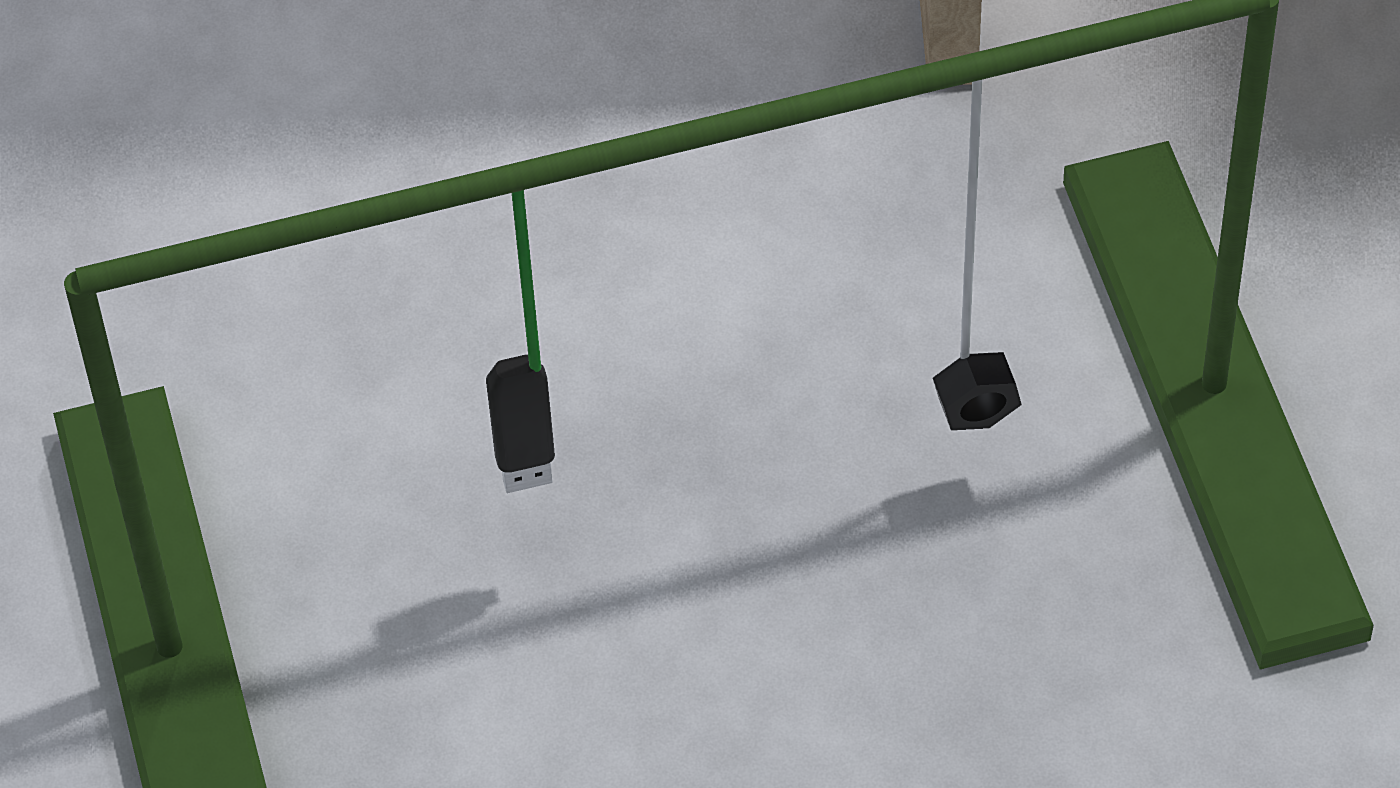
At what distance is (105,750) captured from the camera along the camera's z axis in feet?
3.694

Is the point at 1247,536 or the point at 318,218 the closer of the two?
the point at 318,218

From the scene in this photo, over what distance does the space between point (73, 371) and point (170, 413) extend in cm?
3.7

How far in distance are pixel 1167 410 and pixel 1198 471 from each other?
21 millimetres

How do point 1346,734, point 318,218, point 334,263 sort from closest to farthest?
point 318,218
point 1346,734
point 334,263

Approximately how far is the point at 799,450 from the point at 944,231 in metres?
0.081

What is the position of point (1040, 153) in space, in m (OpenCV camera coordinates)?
(0.094, -0.066, 1.222)

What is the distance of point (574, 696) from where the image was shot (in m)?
1.131

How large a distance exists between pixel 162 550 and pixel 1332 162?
1.110 feet

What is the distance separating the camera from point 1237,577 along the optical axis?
1.133 metres

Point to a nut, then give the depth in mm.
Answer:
(977, 391), 1116 mm

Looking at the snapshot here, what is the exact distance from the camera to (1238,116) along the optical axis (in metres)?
1.064

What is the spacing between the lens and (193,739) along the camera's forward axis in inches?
43.83

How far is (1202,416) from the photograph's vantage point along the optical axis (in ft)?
3.802

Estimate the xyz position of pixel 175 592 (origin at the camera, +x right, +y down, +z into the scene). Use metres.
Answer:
(-0.135, 0.051, 1.137)

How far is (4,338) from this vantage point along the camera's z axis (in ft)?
3.925

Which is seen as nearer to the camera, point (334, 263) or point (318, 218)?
point (318, 218)

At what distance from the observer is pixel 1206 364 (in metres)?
1.154
